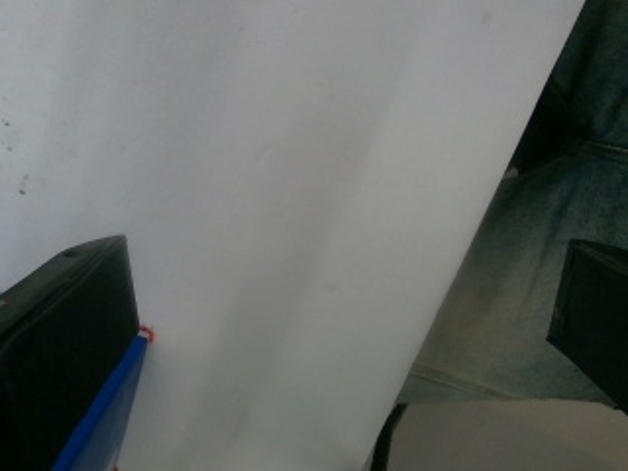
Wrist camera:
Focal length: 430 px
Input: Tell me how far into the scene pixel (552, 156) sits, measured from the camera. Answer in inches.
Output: From the viewpoint of this photo, pixel (552, 156) is 15.4 inches away.
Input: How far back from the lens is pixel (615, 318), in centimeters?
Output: Pixel (615, 318) sits 7.9 centimeters from the camera.
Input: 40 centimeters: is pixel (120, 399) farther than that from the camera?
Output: No
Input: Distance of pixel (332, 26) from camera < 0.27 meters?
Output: Yes
